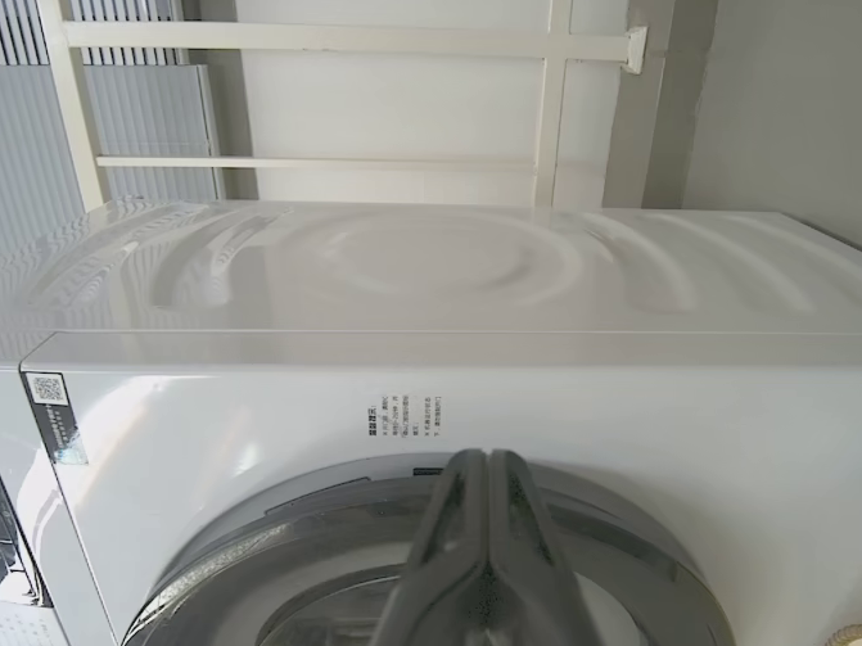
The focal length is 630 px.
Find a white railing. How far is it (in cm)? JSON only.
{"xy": [551, 46], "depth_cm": 100.7}
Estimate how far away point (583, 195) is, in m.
1.182
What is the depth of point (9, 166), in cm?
106.5
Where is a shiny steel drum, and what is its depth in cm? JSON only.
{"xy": [255, 627], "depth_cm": 45.5}
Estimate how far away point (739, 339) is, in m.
0.409
